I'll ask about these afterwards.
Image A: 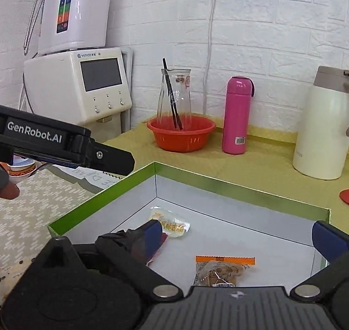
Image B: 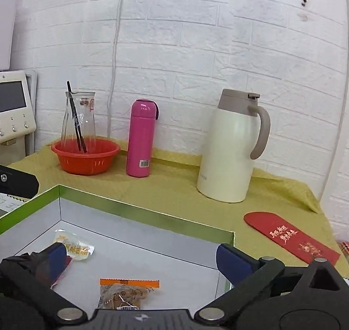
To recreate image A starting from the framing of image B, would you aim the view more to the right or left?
left
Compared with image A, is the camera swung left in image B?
no
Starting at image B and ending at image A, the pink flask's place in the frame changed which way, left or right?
right
